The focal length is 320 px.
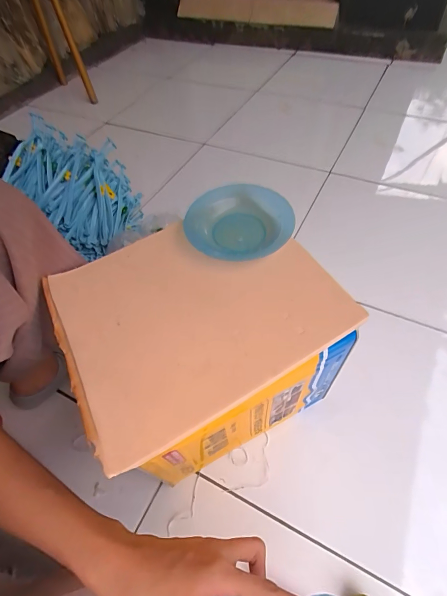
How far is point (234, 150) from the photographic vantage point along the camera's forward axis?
3.033 feet

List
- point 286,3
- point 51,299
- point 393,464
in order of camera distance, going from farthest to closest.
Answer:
point 286,3
point 393,464
point 51,299

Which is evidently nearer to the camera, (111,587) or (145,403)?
(111,587)

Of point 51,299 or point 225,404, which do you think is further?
point 51,299

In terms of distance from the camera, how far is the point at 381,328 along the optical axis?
56.4 centimetres

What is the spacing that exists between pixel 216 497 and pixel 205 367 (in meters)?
0.262

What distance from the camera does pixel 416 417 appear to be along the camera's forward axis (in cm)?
51.5

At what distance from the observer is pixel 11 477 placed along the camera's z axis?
23.9cm

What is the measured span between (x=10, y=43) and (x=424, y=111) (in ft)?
4.979

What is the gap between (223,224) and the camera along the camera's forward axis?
1.311 feet

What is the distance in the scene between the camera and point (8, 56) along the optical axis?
3.504ft

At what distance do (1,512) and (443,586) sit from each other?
48.8cm

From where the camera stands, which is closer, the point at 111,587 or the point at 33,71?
the point at 111,587

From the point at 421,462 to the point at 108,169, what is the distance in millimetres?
818

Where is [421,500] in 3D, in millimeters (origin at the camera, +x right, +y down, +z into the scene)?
(282, 288, 446)

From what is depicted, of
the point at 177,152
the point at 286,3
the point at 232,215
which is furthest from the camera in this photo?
the point at 286,3

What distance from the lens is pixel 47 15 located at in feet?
3.488

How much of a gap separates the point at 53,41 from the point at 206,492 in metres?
1.463

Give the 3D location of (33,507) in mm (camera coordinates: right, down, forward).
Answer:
(-137, 152, 232)

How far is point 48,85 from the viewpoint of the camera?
3.928 feet

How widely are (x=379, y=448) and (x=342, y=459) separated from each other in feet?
0.222

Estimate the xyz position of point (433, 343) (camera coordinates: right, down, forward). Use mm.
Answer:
(373, 80, 557)

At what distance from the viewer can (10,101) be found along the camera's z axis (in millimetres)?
1116
